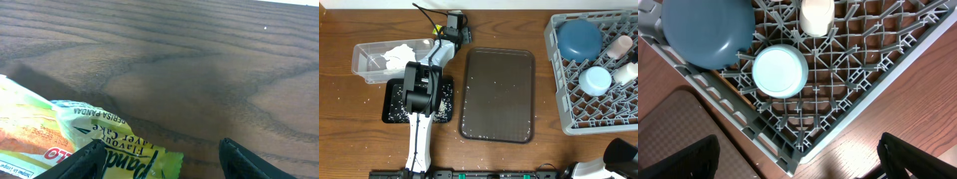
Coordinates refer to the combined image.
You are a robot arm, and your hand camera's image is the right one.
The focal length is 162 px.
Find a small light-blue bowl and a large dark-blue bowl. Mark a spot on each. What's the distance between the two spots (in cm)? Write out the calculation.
Small light-blue bowl: pixel (780, 70), depth: about 30.9 cm
Large dark-blue bowl: pixel (707, 32), depth: about 31.2 cm
Difference in the image plane: about 16.0 cm
Depth difference = 31.2 - 30.9 = 0.3 cm
Straight-line distance = sqrt(difference in the image plane^2 + depth difference^2) = sqrt(16.0^2 + 0.3^2) = 16.0 cm
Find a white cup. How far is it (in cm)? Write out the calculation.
Position in the image: (816, 18)
Edge pixels: (799, 18), (833, 18)
Span in the image = 833 - 799 = 34 px
True span: about 6.3 cm
Distance = focal length * true span / span in the image = 162 * 6.3 / 34 = 30.0 cm
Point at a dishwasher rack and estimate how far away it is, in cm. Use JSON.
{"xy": [835, 130], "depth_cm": 38.0}
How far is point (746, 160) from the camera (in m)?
0.444
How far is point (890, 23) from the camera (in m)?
0.362
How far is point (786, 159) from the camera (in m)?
0.352
